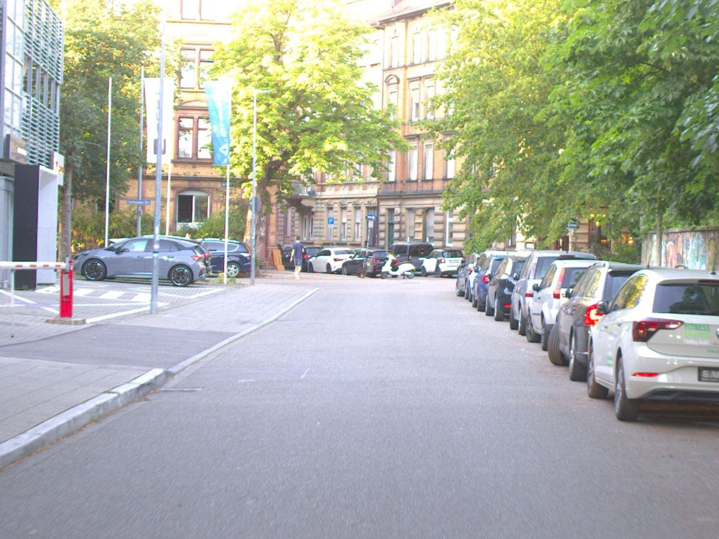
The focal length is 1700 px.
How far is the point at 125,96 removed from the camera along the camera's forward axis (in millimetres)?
60624

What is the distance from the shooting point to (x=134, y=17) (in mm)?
75128

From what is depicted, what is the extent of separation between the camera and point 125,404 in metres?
16.2

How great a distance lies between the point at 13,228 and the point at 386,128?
3438 centimetres

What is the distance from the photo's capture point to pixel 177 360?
21802 mm

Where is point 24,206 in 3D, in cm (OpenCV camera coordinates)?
(-849, -158, 4312)

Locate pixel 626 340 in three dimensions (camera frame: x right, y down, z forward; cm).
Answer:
(256, 68, 1618)

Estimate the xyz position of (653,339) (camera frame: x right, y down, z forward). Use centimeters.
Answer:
(267, 64, 1539)

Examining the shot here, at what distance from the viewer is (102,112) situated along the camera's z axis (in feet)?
192

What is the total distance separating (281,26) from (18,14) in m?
32.0

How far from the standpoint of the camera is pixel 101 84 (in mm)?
64997

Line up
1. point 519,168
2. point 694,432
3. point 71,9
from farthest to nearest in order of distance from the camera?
1. point 71,9
2. point 519,168
3. point 694,432

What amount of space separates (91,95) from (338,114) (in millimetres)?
15821

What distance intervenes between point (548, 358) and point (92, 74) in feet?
130

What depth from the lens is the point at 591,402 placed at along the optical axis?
17.1 metres

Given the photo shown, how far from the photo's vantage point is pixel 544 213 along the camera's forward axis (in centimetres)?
5005

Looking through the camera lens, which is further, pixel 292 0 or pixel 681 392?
pixel 292 0

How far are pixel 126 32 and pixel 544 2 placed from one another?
18581 millimetres

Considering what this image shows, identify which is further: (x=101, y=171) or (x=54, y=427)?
(x=101, y=171)

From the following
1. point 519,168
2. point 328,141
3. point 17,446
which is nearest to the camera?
point 17,446

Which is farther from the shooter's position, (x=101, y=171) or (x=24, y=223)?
(x=101, y=171)

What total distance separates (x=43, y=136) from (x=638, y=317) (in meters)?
35.5

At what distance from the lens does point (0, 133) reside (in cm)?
4081
